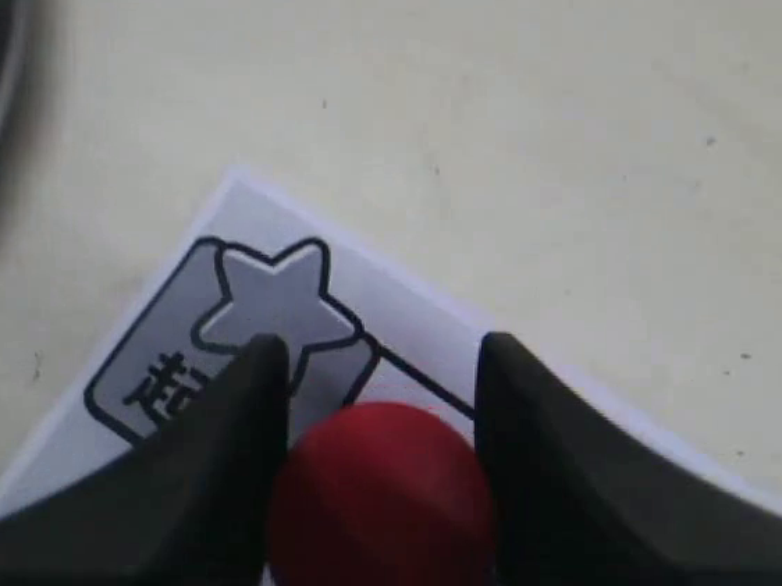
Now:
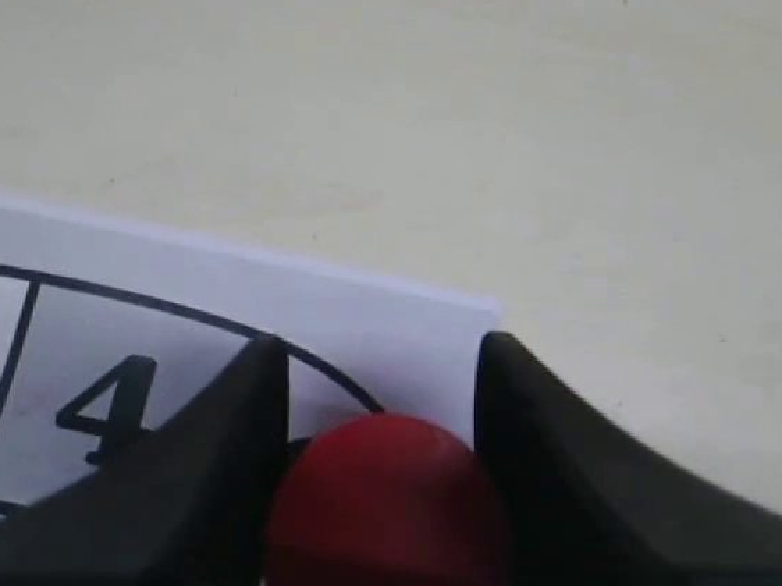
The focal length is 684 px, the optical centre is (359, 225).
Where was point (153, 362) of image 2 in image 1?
out of view
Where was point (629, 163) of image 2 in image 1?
out of view
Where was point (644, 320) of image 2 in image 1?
out of view
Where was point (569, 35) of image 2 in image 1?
out of view
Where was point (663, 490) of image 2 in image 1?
on the gripper
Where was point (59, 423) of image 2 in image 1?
out of view
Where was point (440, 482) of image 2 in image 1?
moved
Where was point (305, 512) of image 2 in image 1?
moved
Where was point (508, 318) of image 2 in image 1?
out of view
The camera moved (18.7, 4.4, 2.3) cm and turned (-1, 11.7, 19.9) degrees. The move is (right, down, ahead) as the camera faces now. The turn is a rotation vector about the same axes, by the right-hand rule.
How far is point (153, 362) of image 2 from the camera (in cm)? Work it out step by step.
In image 1: out of view, so can't triangulate
Depth by eye ≈ 14.7 cm
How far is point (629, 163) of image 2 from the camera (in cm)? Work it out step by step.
In image 1: out of view, so can't triangulate
Depth by eye ≈ 17.2 cm
